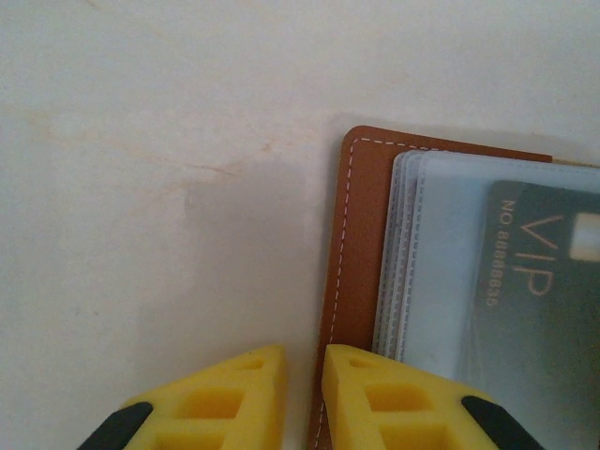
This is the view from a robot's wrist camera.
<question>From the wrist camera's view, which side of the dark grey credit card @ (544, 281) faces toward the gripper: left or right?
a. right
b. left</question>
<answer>b.</answer>
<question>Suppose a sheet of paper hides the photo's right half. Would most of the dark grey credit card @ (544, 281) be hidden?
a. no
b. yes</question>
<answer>b.</answer>
